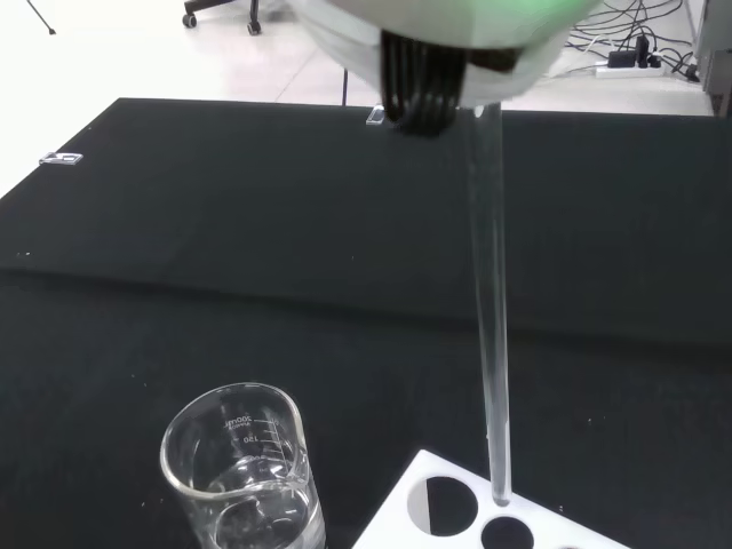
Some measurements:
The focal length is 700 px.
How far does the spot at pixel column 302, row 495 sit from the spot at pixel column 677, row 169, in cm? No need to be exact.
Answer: 48 centimeters
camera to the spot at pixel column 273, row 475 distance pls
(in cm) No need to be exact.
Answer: 40 centimeters
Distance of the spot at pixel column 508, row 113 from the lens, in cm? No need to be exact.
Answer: 76 centimeters
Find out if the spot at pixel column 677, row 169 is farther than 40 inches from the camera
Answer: No
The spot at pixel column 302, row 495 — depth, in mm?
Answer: 355 millimeters
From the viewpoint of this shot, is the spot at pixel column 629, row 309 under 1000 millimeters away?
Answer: Yes
